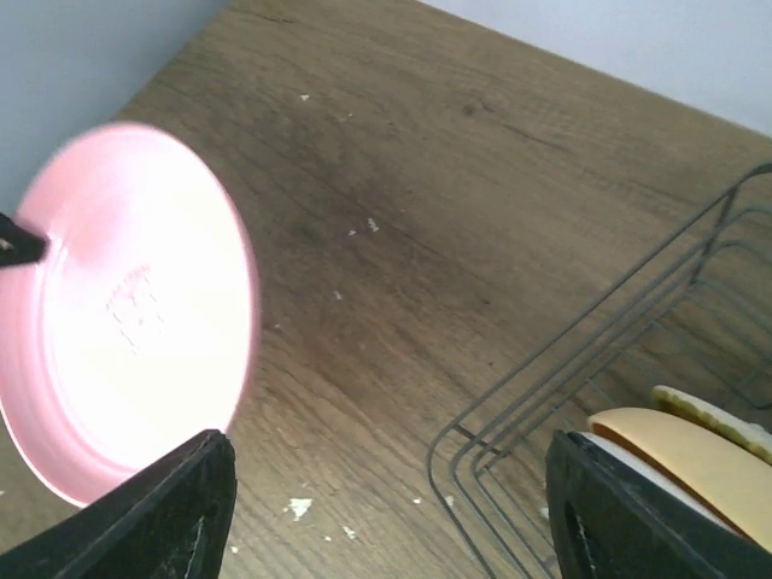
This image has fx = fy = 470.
Operator: In this wrist-cam shot, is the dish rack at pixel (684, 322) on the left or the right side of the fingers?
Robot: My answer: right.
Operator: Fingertips: closer than 470mm to the pink plate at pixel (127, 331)? Write 1 for yes and 0 for no.
Robot: 1
